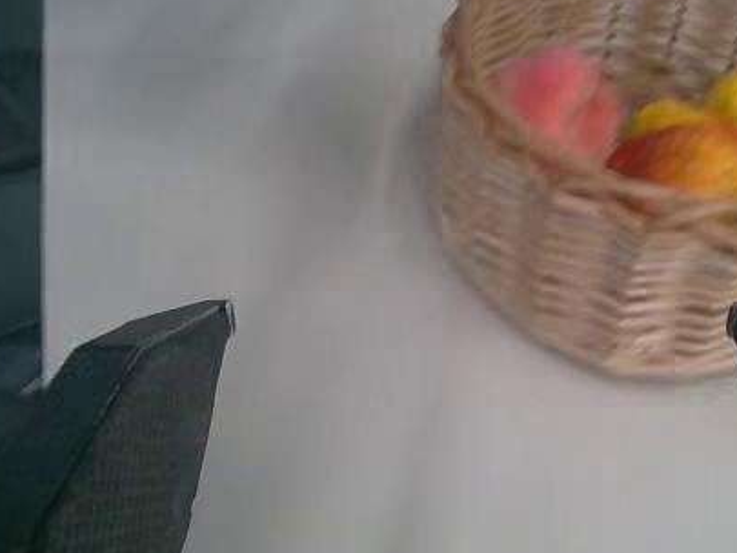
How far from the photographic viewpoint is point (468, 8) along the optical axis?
11.19 inches

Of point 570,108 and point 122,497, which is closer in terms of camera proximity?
point 122,497

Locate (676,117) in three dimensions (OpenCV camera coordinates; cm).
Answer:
(12.6, -6.6, 28.4)

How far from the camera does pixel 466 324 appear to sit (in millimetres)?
311

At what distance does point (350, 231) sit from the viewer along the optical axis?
1.140ft

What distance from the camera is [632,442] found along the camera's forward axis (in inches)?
10.70

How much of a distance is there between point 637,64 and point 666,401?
7.21 inches

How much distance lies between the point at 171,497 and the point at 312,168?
0.996 feet

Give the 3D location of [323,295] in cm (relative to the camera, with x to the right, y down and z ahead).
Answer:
(-2.0, 0.8, 32.5)

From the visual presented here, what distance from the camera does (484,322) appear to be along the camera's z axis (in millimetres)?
310

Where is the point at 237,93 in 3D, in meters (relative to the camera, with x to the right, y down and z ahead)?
(-0.074, -0.105, 0.416)

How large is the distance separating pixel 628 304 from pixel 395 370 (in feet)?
0.34

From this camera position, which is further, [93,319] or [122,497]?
[93,319]

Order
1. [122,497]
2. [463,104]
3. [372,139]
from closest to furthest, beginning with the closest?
1. [122,497]
2. [463,104]
3. [372,139]

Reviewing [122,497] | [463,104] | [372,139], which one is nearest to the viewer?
[122,497]

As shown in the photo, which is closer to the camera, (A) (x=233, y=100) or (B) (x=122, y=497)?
(B) (x=122, y=497)

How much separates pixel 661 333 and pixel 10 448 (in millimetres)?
227

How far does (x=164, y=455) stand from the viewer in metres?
0.08

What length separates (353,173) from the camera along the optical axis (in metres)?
0.37

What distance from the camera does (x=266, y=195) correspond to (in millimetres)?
366

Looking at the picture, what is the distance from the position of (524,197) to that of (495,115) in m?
0.03

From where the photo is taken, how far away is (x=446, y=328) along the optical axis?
0.31m
